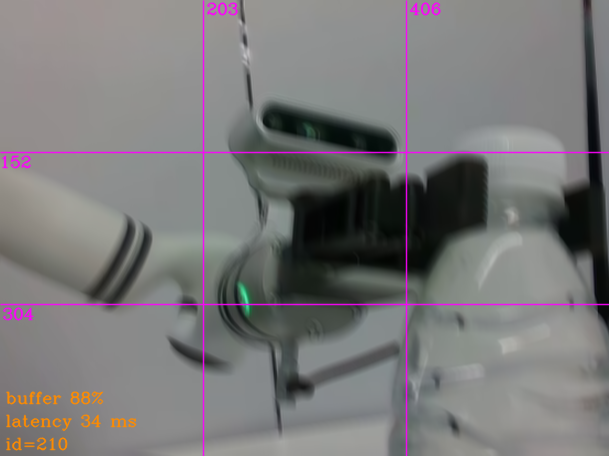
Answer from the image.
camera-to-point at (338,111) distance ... 760 mm.
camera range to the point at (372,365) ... 782 mm.
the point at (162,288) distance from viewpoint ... 724 mm.
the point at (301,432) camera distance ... 767 mm.
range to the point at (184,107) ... 729 mm.
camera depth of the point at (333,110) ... 759 mm.
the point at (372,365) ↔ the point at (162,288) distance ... 259 mm.
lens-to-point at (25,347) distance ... 703 mm.
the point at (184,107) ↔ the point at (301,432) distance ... 390 mm.
